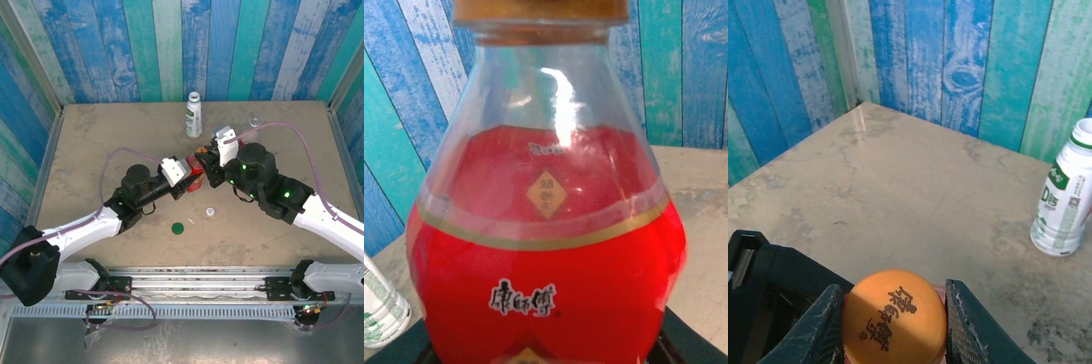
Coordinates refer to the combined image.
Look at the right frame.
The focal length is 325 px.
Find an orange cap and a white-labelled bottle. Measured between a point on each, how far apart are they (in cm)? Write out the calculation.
Orange cap: pixel (893, 323), depth ≈ 8.5 cm
White-labelled bottle: pixel (1069, 195), depth ≈ 38.3 cm
Gap across the image ≈ 21.3 cm
Depth gap = 38.3 - 8.5 = 29.8 cm
Total distance = √(gap across the image² + depth gap²) = √(21.3² + 29.8²) = 36.6 cm
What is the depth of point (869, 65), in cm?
80.4
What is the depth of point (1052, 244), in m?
0.44
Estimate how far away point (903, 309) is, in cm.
8.6
